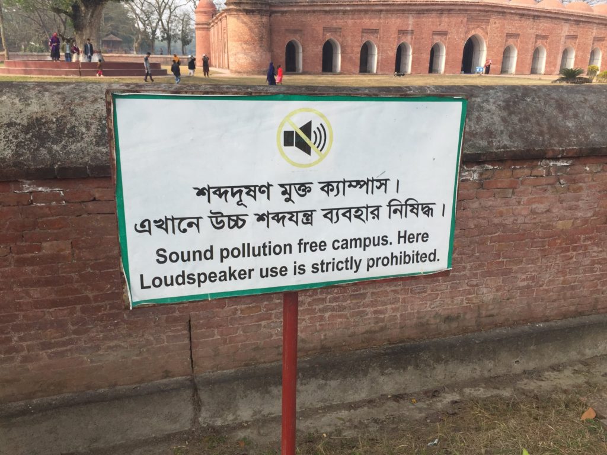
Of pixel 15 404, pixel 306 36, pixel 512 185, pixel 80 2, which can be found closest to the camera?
pixel 15 404

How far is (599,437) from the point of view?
2.93m

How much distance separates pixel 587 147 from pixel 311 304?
7.16 feet

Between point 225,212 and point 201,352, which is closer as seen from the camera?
point 225,212

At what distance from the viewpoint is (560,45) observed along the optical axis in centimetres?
4341

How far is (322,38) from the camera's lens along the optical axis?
37.6 metres

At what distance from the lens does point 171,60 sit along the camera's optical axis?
4681 cm

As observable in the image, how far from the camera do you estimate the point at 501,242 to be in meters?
3.38

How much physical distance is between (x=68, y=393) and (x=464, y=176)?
2721 mm

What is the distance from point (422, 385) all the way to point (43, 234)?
2.63m

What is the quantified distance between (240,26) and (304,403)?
3501cm

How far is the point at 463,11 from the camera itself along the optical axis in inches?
1508

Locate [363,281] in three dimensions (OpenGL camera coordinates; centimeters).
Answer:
(24, -21, -190)

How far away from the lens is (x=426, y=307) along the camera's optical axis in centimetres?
339

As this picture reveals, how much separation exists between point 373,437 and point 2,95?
9.14 ft

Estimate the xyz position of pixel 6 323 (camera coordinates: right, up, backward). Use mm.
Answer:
(-1548, -499, -2516)

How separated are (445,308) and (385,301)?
1.60 ft

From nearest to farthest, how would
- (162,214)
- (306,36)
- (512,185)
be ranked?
(162,214)
(512,185)
(306,36)

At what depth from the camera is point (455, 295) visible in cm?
343

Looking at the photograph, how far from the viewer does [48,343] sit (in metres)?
2.62

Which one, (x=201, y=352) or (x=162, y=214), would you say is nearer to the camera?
(x=162, y=214)

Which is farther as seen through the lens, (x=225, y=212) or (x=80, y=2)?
(x=80, y=2)

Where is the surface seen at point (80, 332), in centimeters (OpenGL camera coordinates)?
(-123, -58, -267)
